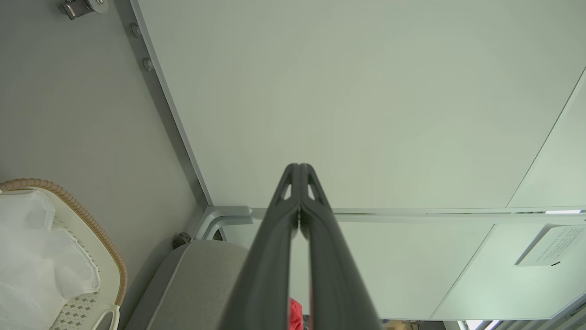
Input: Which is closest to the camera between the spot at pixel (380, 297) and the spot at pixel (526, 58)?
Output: the spot at pixel (526, 58)
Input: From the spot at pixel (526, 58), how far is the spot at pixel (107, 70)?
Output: around 100.2 cm
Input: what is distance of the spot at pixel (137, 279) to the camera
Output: around 61.5 cm
